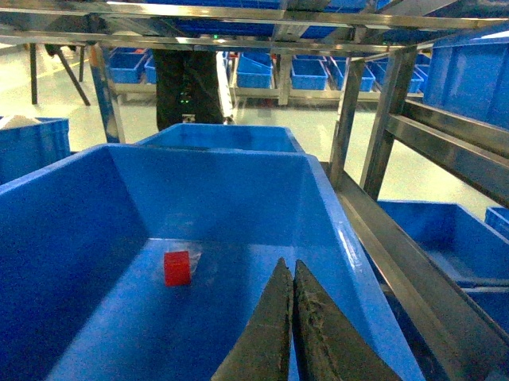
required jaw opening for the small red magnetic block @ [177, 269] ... 3.5 cm
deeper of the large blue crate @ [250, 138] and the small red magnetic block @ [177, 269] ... the large blue crate
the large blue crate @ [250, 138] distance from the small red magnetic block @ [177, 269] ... 58.4 cm
